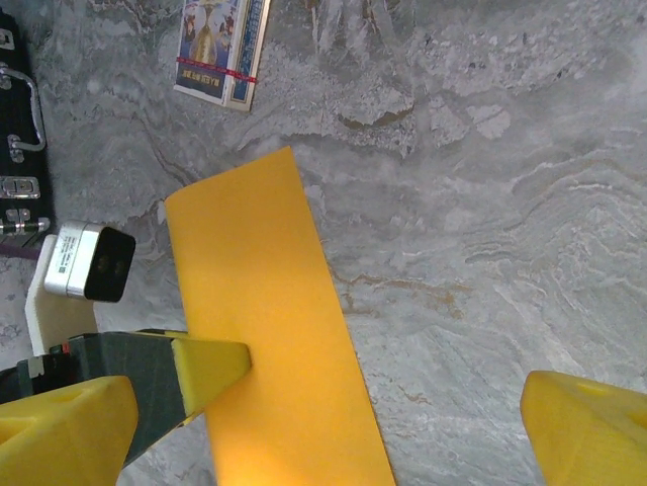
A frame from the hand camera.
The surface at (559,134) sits 5.1 inches from the camera.
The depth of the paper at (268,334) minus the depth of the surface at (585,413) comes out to 6.1 inches.
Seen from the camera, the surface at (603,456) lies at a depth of 2.7 inches.
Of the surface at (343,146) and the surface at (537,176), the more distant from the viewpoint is the surface at (343,146).
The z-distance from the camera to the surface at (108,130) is 14.7 inches.
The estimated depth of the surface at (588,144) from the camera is 4.9 inches.
